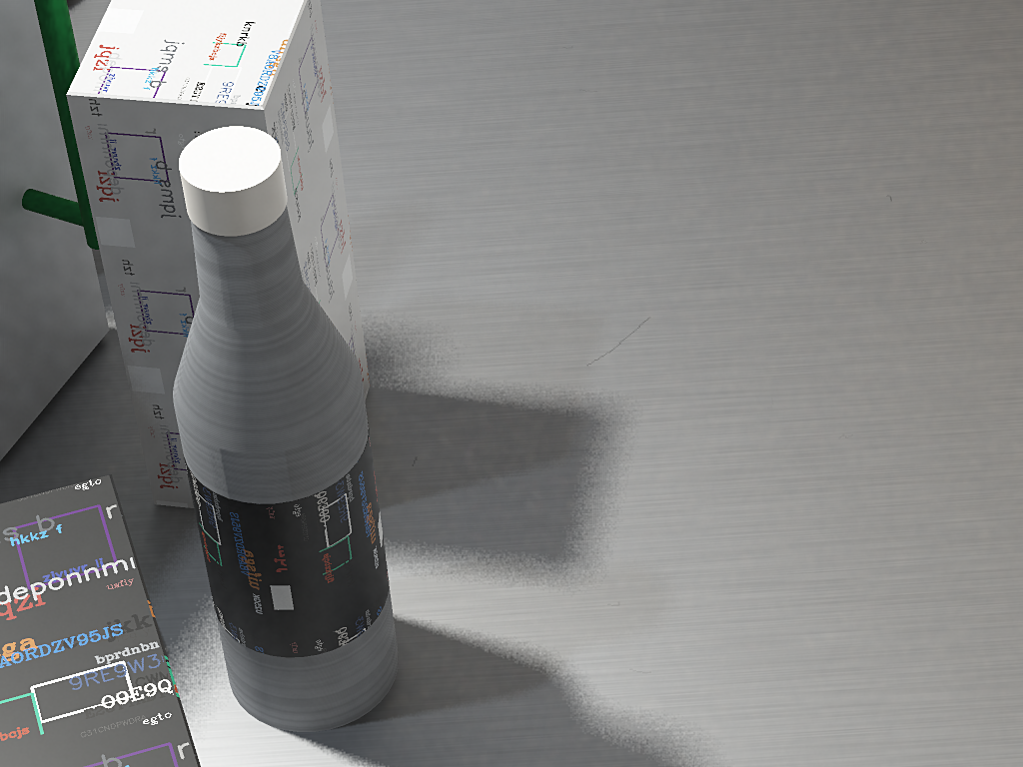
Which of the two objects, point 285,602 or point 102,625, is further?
point 285,602

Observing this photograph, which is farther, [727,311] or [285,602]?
[727,311]

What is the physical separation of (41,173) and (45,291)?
50mm

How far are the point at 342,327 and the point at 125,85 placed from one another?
15.5 cm

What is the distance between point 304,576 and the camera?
892 millimetres

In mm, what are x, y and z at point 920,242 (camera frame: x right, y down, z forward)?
(164, -57, 1109)

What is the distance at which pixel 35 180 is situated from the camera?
1.013 metres

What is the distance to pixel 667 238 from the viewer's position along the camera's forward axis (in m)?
1.119

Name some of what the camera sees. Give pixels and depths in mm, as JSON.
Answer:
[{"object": "bottle", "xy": [278, 455], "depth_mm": 853}]

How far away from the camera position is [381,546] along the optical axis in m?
0.920

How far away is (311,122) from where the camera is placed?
94.1cm

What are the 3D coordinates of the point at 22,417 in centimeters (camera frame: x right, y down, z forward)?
(-18.6, 1.3, 105.2)

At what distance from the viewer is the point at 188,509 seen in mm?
1026

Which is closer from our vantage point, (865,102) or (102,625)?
(102,625)

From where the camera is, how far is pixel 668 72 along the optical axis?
1.196m

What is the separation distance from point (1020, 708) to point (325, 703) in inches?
9.31

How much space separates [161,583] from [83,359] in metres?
0.123

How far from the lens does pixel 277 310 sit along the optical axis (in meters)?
0.832
